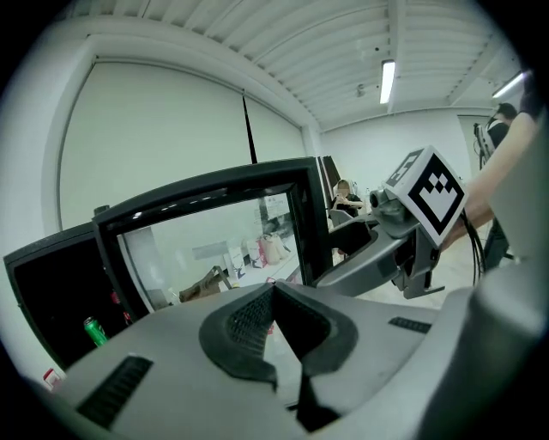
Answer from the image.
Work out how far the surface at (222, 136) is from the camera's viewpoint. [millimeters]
1197 mm
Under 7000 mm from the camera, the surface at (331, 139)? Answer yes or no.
yes
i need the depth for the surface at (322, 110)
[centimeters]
253.6 cm
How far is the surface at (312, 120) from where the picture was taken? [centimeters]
280.9 cm
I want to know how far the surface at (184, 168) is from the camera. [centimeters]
90.2 cm
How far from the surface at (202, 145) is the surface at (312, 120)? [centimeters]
306.7 cm
